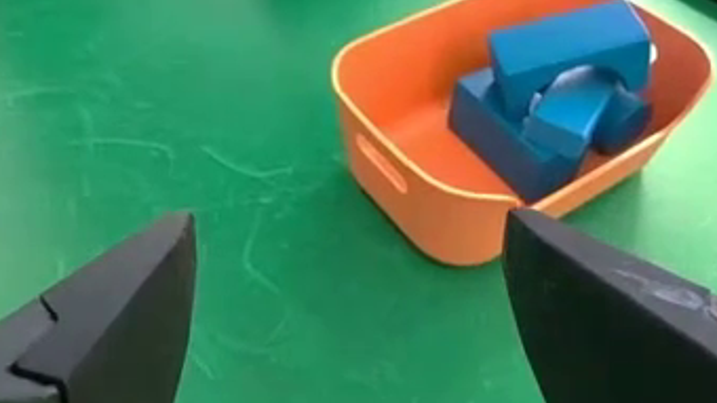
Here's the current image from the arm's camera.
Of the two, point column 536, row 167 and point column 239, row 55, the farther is point column 239, row 55.
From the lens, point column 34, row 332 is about 2.6 inches away.
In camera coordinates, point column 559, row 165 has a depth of 11.8 inches.
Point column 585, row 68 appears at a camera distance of 11.8 inches.
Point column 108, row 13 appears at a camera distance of 15.9 inches.
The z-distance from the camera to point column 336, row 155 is 13.1 inches.
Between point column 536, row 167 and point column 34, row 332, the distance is 10.1 inches.
